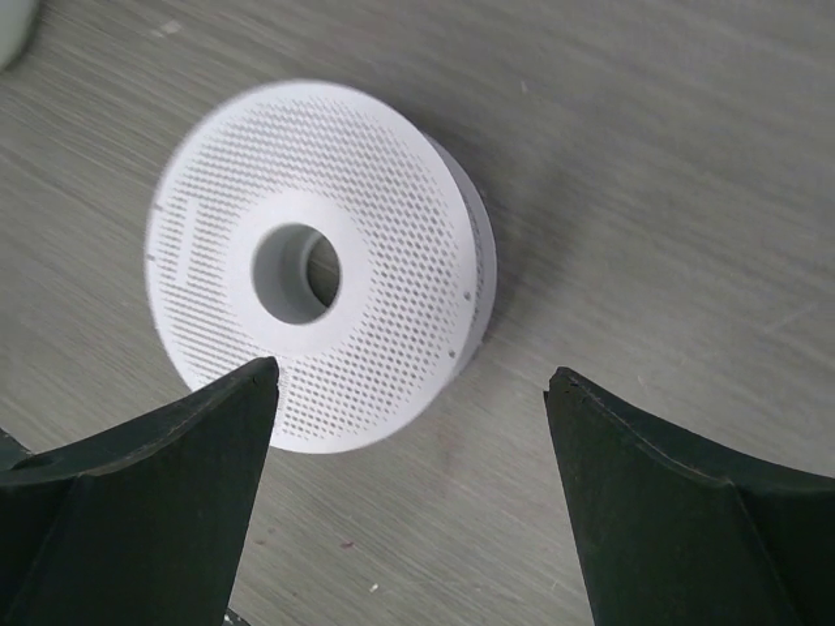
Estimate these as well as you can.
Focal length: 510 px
1. How far away from the fingertips is the white perforated spool at (291, 159)? Report lengths in cm.
16.6 centimeters
